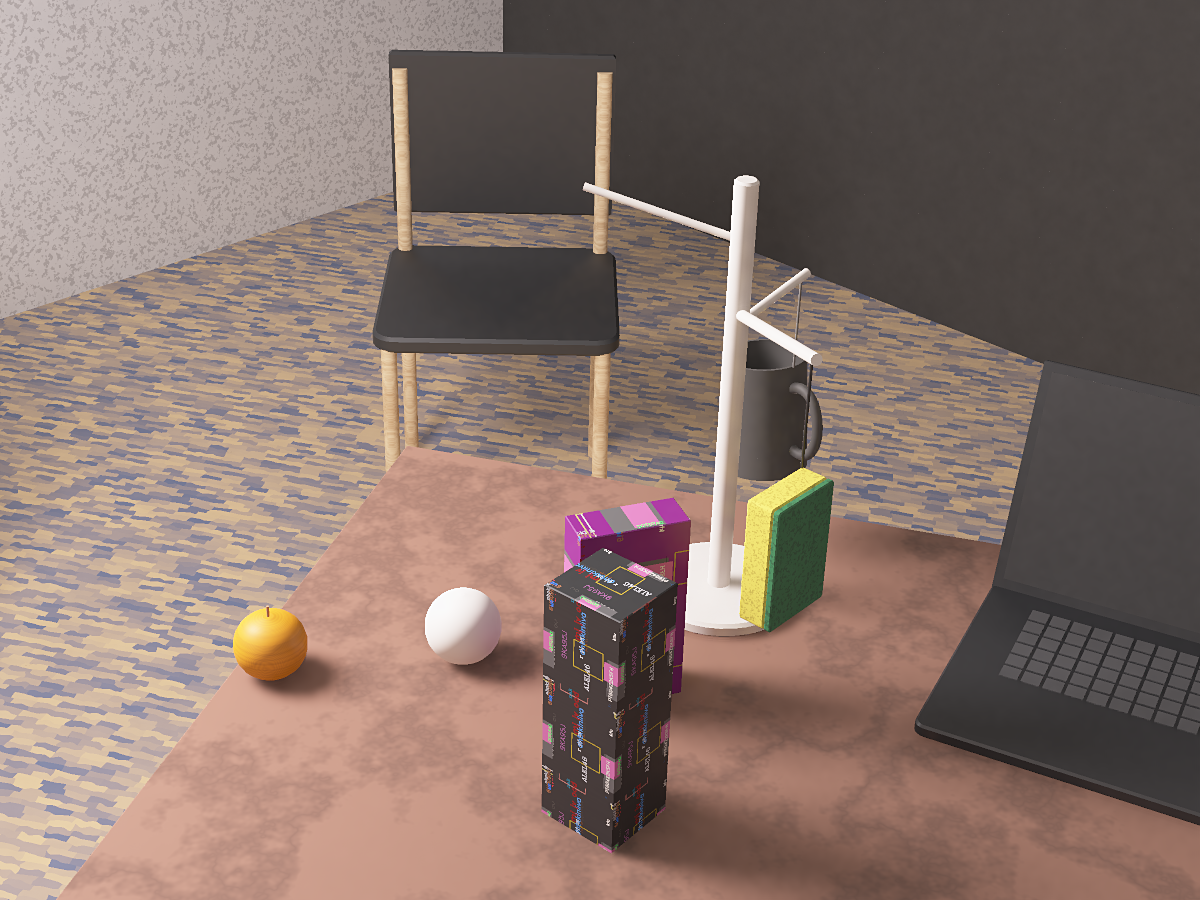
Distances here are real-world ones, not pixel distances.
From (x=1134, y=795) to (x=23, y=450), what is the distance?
278.4 centimetres

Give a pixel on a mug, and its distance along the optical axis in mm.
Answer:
(775, 413), 1623 mm

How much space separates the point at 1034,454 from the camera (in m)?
1.627

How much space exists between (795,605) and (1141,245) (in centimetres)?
267.1

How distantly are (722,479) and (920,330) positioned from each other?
9.105 ft

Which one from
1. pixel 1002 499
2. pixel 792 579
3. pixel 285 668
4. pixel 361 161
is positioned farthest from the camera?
pixel 361 161

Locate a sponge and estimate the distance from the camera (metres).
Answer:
(785,548), 1.383 metres

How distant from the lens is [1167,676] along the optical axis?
60.70 inches

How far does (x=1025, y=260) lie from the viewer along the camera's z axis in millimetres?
4058

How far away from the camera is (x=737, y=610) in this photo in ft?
5.278

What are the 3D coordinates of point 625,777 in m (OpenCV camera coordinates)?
(0.019, 0.244, 1.326)

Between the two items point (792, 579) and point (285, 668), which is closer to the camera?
point (792, 579)

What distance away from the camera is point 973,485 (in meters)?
3.634

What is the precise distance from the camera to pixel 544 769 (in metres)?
1.364

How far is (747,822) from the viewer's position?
1.384 meters

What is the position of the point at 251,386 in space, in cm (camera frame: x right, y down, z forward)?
(-77.1, -14.0, 392.8)

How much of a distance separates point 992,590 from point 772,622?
1.088 feet

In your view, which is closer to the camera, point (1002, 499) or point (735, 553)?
point (735, 553)

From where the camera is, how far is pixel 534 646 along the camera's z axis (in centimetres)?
157.7
